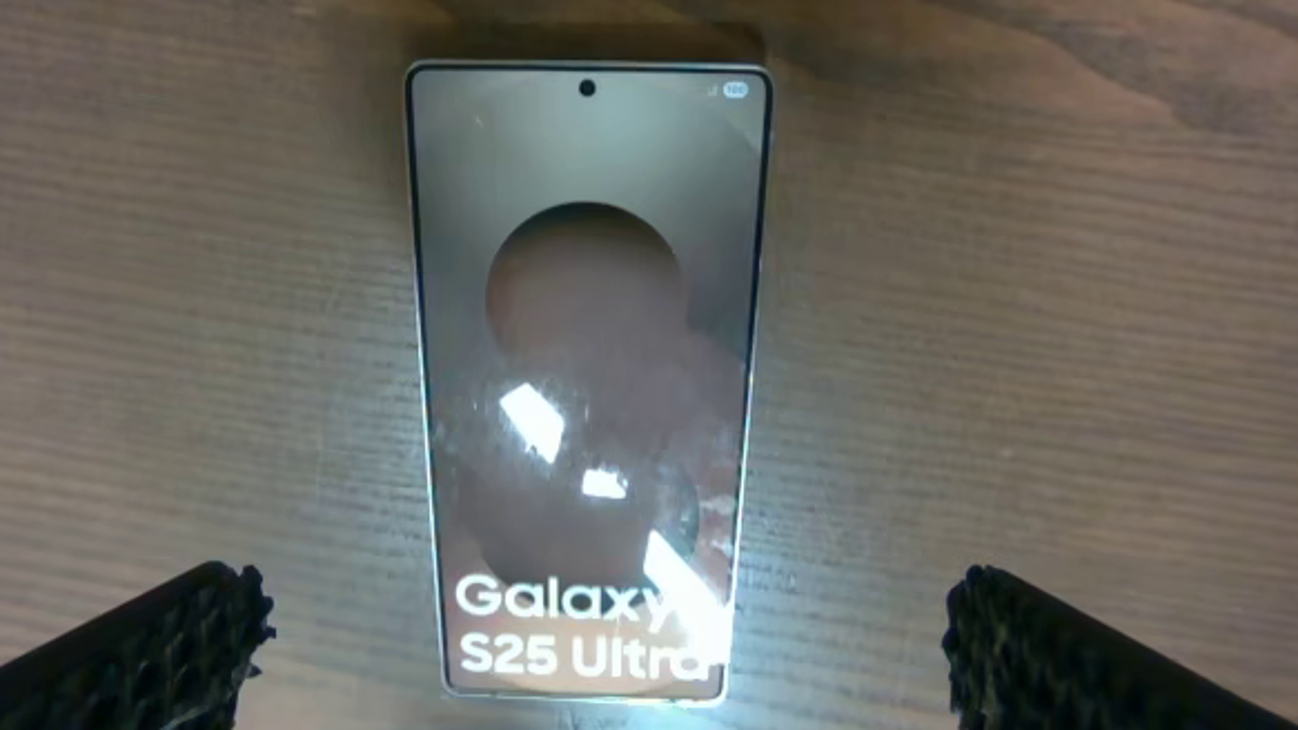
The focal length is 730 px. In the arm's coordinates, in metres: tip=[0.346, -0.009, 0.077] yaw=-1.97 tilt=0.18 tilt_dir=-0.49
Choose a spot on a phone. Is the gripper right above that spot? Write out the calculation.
Phone: pixel (588, 163)
Where the gripper would land: (598, 404)
Gap right in the picture ~ -0.001 m
Gap up in the picture ~ 0.055 m
Picture right, in the arm's axes = (cos(yaw), sin(yaw)) = (cos(-1.97), sin(-1.97)) = (-0.389, -0.921)
Picture up, in the arm's axes = (-sin(yaw), cos(yaw)) = (0.921, -0.389)
Move = gap right * picture right + gap up * picture up = -0.001 * (-0.389, -0.921) + 0.055 * (0.921, -0.389) = (0.051, -0.020) m
New position = tip + move = (0.346, -0.009) + (0.051, -0.020) = (0.397, -0.029) m
Length of the move = sqrt(0.051**2 + (-0.020)**2) = 0.055 m
Lined up (within 0.02 m)? 0.055 >= 0.02, so no
